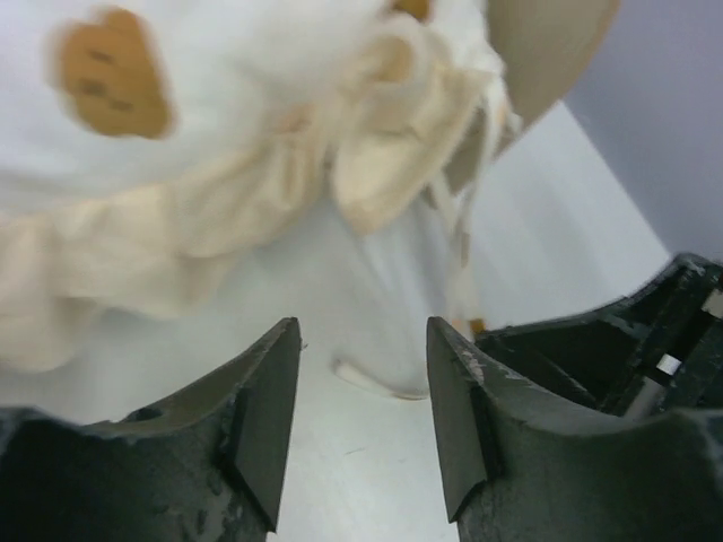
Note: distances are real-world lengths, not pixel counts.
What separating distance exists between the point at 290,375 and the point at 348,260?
0.20 metres

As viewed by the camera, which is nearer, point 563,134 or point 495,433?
point 495,433

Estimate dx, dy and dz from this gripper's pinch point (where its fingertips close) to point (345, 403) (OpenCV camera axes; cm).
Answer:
(-1.3, 6.9, 14.1)

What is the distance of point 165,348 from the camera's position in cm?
26.2

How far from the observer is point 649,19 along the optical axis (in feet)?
1.42

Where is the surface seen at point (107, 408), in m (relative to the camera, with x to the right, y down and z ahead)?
(-0.145, 0.077, 0.242)

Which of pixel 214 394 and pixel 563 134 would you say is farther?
pixel 563 134

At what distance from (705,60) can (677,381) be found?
0.40 metres

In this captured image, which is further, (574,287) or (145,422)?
(574,287)

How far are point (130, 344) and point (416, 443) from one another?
192 millimetres

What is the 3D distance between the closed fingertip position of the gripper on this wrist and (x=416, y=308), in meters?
0.18

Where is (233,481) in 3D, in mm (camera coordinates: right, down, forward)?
(-23, 36, 75)

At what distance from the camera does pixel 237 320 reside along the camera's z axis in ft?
0.93

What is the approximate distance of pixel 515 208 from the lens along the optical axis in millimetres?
398

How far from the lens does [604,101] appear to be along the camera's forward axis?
0.50 meters

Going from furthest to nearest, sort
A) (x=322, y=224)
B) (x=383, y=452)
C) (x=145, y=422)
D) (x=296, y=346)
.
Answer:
1. (x=322, y=224)
2. (x=383, y=452)
3. (x=296, y=346)
4. (x=145, y=422)

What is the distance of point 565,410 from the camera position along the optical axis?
7.4 centimetres

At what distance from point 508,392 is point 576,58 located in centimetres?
18.3

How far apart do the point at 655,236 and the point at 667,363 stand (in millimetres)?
386

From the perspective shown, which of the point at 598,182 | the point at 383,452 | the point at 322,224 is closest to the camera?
the point at 383,452

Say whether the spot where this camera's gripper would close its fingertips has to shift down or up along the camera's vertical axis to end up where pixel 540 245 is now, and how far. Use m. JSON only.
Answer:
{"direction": "up", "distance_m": 0.041}

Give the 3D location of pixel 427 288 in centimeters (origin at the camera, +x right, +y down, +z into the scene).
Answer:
(4.5, 1.4, 33.9)

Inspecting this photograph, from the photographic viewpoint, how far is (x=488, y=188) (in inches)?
15.52

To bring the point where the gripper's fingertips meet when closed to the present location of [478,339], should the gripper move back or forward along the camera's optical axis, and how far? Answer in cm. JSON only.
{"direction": "forward", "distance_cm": 10.3}

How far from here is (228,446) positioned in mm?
73

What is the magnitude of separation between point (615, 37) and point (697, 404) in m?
0.44

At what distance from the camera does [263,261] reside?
11.81 inches
